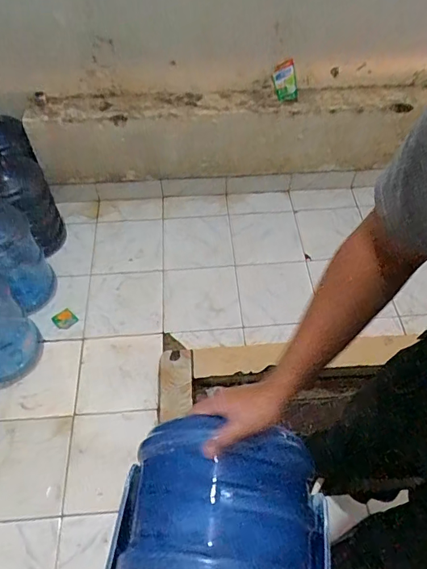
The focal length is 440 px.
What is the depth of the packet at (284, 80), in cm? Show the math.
Edge pixels: (285, 60), (291, 101)
True span ≈ 15.5 cm
Span in pixels = sqrt((291 - 285)^2 + (101 - 60)^2) = 41 px
Depth = focal length * true span / span in pixels = 440 * 15.5 / 41 = 166.3 cm
